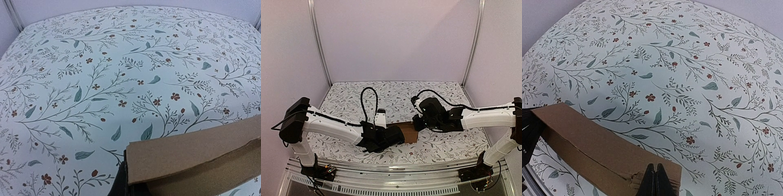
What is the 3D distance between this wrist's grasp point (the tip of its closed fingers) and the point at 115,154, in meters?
0.102

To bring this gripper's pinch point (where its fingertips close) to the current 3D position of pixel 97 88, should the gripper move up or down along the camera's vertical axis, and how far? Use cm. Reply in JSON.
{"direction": "up", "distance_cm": 6.6}

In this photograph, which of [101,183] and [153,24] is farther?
[153,24]

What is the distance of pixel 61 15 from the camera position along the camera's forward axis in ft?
1.574

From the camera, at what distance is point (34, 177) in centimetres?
16.2

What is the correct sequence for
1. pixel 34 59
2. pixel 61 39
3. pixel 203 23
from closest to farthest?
pixel 34 59
pixel 61 39
pixel 203 23

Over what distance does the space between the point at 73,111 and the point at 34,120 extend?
0.085 metres

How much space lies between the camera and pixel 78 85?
258 mm

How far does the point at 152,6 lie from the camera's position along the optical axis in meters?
0.459

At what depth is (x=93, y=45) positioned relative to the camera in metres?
0.328

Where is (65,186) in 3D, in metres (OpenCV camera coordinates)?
(-0.093, 0.133, 0.159)

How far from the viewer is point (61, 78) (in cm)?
27.3

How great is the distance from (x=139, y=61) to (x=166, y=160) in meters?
0.235

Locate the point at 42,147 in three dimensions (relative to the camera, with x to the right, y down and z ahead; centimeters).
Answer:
(-14.6, 8.7, 19.2)

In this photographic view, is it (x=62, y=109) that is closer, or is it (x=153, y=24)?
(x=62, y=109)

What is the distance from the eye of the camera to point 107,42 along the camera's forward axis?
33.1 centimetres

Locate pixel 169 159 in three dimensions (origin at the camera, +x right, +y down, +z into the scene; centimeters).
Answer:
(2.5, 4.0, 8.0)

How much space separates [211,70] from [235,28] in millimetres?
344

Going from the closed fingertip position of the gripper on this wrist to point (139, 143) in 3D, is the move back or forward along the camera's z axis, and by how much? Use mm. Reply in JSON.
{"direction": "forward", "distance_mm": 19}

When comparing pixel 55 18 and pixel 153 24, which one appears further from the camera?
pixel 55 18

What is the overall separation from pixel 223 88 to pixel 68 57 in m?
0.357

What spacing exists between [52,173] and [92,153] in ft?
0.246

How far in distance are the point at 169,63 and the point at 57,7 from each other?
52.2cm

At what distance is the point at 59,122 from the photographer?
21.8 cm

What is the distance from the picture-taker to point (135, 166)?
0.078 metres

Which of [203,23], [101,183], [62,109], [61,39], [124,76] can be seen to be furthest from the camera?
[203,23]

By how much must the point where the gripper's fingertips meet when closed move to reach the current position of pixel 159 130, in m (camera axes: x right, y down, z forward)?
(0.045, 0.000, 0.112)
